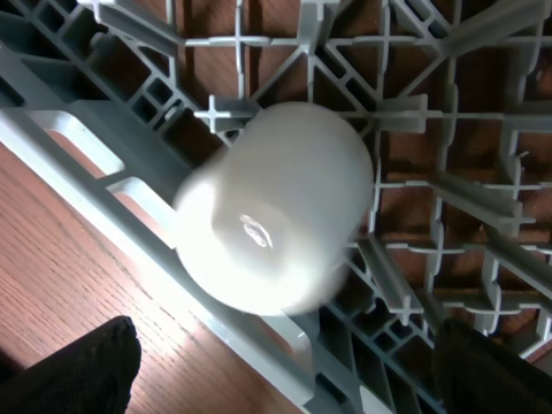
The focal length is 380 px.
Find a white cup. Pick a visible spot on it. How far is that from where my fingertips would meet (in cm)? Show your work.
Where the fingertips would meet: at (277, 339), depth ≈ 9.5 cm
White cup: at (271, 202), depth ≈ 12.8 cm
Ahead = object depth - fingertip depth = 12.8 - 9.5 = 3.3 cm
Right of the fingertips ≈ -0.2 cm
Down from the fingertips ≈ -3.5 cm
Straight-line distance = √(ahead² + right² + down²) = √(3.3² + (-0.2)² + (-3.5)²) = 4.8 cm
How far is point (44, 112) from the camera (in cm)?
14.6
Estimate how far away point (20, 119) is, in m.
0.131
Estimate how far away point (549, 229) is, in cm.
22.0
